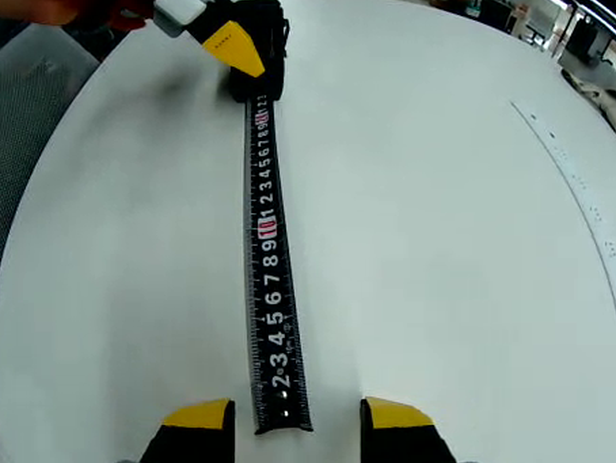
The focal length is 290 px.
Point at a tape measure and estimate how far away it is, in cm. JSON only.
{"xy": [281, 402], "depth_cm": 11.8}
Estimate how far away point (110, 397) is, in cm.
12.8
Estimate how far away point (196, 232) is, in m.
0.168
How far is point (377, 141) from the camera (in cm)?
20.1
